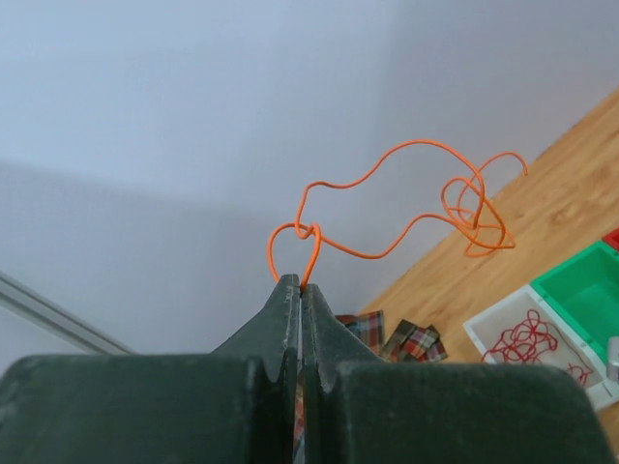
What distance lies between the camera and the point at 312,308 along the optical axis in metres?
0.110

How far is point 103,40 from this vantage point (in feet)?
1.757

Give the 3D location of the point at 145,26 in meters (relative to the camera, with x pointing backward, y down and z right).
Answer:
(-0.547, -0.271, -0.217)

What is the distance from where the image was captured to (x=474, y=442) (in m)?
0.031

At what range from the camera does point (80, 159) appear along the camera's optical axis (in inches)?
23.15

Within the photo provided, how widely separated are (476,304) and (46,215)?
72.9 centimetres

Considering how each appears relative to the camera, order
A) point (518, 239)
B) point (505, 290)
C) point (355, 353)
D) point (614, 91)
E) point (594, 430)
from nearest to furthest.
1. point (594, 430)
2. point (355, 353)
3. point (505, 290)
4. point (518, 239)
5. point (614, 91)

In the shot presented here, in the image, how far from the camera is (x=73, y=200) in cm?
60.9

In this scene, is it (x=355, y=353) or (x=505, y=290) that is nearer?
(x=355, y=353)

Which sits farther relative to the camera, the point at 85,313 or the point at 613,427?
the point at 85,313

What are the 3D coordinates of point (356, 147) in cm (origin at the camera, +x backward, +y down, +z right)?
(-74.7, -15.0, 8.3)

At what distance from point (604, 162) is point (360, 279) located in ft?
1.708

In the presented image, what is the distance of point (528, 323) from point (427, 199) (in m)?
0.302

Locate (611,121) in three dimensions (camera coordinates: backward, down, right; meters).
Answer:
(-0.853, -0.226, 0.616)

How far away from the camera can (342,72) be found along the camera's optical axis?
2.225ft

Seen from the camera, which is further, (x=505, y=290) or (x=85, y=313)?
(x=505, y=290)

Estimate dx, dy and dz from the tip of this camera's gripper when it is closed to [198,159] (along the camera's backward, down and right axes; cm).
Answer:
(-50.3, -13.3, -17.0)

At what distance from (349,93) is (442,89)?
7.33 inches

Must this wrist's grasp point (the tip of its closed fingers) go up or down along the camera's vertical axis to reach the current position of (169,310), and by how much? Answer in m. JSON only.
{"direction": "down", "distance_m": 0.123}

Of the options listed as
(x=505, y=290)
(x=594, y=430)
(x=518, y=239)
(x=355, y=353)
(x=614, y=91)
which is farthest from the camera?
(x=614, y=91)

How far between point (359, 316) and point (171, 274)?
0.403 metres

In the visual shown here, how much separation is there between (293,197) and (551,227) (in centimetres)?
48.3

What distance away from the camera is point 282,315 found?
10.5 centimetres

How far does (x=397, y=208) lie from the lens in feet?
2.744

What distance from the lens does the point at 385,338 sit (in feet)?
2.729

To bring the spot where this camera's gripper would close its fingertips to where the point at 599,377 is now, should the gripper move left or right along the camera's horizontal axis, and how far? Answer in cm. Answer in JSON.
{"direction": "right", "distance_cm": 38.6}

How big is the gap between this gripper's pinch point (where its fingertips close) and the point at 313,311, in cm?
4.0
